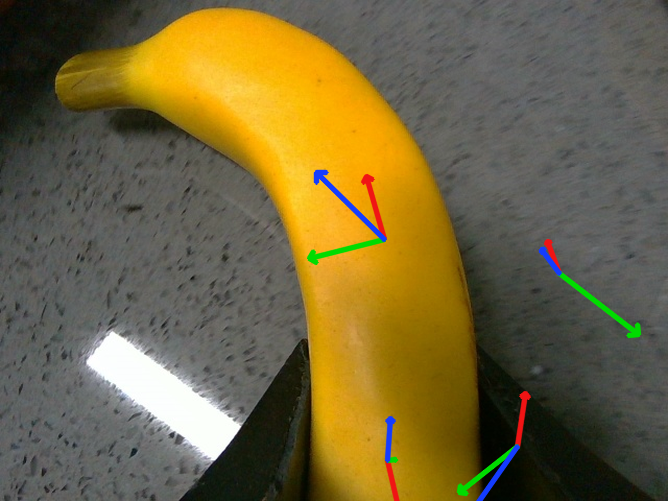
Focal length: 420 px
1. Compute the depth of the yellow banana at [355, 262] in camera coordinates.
7.5 cm.
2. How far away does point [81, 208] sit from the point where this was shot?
12.8 cm.
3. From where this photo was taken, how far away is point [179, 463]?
10.9 cm.
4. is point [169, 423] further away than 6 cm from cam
Yep.
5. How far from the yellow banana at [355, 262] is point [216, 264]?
6.3 cm.
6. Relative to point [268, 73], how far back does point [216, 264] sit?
3.9 cm.
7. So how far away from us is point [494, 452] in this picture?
7.5 cm.
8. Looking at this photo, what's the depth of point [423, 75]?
14.8 cm.
